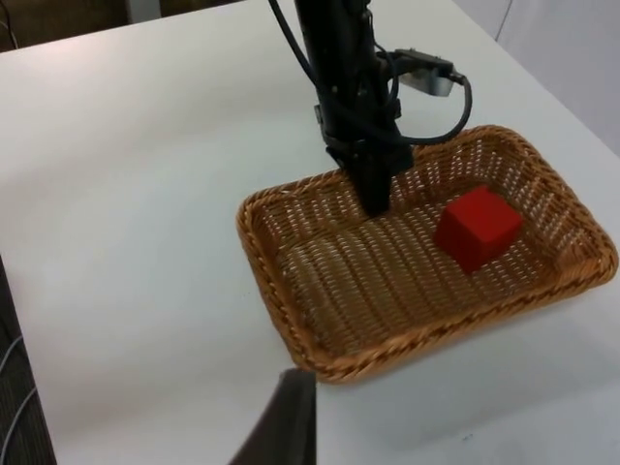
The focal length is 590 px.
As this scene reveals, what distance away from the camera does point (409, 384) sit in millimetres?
532

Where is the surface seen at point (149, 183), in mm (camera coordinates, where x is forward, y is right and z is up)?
(637, -171, 71)

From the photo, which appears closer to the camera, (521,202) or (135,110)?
(521,202)

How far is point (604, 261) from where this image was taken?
540mm

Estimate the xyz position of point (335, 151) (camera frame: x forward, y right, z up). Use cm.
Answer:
(50.7, 2.3, 8.4)

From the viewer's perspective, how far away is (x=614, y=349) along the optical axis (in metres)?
0.575

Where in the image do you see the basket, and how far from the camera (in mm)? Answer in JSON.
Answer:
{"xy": [320, 358], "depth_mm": 464}

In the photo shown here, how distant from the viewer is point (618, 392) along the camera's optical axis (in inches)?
21.58

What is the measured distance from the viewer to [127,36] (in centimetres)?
77.7

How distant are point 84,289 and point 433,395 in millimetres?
335

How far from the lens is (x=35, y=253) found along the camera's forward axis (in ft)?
1.881

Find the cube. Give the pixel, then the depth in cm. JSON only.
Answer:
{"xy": [477, 226], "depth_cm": 55.7}

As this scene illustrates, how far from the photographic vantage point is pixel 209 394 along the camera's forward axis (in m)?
0.508

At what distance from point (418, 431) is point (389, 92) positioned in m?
0.286

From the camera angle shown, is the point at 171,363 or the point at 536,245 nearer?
the point at 171,363

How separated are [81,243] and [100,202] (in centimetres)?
5.3

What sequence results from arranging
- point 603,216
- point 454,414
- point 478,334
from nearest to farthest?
point 454,414, point 478,334, point 603,216

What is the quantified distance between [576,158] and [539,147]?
1.82 inches

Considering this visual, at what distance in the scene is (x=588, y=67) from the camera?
28.74 inches
